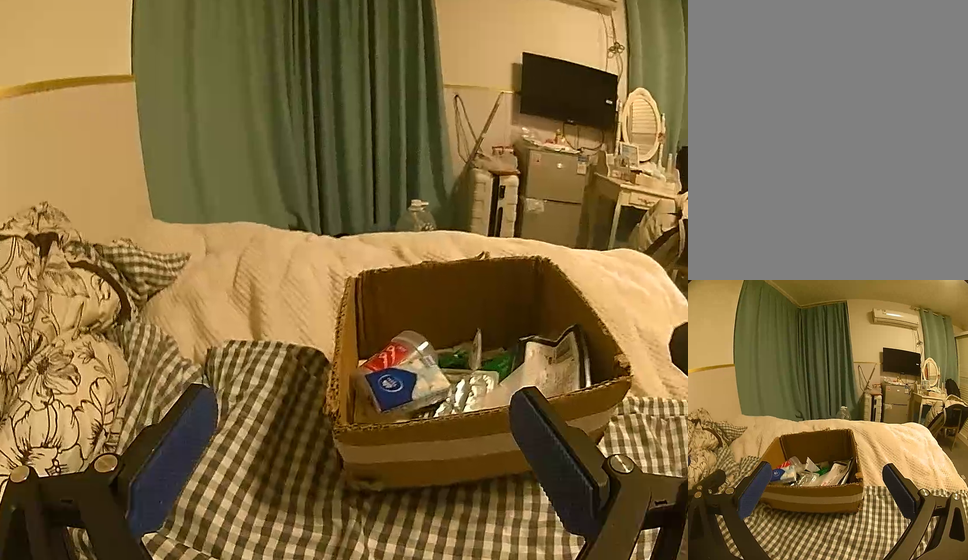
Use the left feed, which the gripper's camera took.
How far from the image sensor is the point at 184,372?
380 mm

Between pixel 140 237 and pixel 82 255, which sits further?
pixel 140 237

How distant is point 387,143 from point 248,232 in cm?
149.1

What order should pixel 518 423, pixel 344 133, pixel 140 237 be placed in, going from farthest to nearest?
pixel 344 133, pixel 140 237, pixel 518 423

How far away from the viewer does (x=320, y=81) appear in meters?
1.874

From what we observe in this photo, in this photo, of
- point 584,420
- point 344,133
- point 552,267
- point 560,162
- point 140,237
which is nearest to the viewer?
point 584,420

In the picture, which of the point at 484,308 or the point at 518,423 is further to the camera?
the point at 484,308

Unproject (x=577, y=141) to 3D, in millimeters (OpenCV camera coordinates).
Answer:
(1448, -879, 1752)

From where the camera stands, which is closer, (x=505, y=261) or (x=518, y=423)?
(x=518, y=423)

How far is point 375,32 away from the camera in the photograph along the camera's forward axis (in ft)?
5.630

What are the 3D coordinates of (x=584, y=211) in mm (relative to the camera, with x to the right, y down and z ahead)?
(1449, -424, 1774)

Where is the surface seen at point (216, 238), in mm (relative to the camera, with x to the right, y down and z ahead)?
(-293, -96, 773)

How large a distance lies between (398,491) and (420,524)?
4.1cm

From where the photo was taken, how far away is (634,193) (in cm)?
144.6

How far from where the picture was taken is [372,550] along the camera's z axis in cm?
24.7

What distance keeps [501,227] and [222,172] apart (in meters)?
1.422

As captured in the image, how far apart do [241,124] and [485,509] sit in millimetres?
1528

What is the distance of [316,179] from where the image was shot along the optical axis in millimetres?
2132

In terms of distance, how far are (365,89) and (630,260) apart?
70.15 inches

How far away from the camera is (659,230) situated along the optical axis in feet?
3.705

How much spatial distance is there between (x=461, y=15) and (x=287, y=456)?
235.3 cm

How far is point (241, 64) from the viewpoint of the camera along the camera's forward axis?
1.293m

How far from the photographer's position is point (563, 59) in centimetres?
156.6
